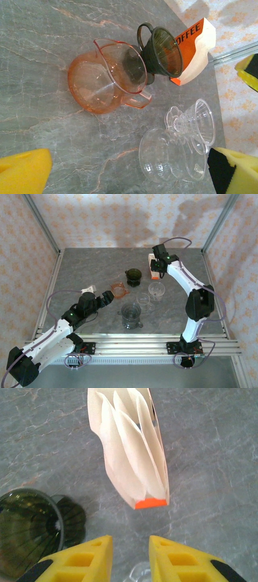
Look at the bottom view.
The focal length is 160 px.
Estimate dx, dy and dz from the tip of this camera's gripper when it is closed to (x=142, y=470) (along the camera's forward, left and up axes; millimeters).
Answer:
(70, -11, 49)

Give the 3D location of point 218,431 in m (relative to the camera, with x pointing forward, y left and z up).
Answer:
(0.254, -0.142, 0.085)

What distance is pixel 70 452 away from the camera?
277 millimetres

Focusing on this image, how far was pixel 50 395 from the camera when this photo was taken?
0.30 m

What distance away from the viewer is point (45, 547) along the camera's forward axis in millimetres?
228

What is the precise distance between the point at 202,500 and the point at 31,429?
0.33m

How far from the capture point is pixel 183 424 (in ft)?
0.86

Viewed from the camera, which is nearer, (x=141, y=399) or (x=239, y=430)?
(x=141, y=399)

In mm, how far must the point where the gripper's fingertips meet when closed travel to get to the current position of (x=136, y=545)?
163

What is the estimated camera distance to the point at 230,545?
23.0cm

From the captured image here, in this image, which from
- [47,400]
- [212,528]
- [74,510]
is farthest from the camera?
[47,400]

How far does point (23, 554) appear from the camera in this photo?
20.3cm

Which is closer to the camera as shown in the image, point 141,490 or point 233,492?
point 141,490

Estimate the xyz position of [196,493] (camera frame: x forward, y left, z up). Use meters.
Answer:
(0.245, -0.103, -0.016)

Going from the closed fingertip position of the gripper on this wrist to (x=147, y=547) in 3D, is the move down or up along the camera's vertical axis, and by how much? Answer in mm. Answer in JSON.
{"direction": "down", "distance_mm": 64}

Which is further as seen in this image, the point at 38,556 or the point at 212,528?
the point at 212,528

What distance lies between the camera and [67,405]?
0.953 feet

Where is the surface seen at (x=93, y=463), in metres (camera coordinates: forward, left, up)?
(0.270, 0.064, 0.034)

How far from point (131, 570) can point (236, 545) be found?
160 millimetres

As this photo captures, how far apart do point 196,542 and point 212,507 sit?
5.9cm

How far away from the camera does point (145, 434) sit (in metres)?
0.15

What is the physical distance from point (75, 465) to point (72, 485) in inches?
1.40

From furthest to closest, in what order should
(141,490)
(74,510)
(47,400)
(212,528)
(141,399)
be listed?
(47,400)
(74,510)
(212,528)
(141,490)
(141,399)

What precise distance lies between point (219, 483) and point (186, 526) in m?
0.09

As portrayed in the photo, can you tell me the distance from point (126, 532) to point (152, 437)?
157 millimetres

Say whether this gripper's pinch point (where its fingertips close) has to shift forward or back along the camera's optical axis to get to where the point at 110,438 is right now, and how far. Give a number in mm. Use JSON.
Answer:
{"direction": "forward", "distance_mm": 63}

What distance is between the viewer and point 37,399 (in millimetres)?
299
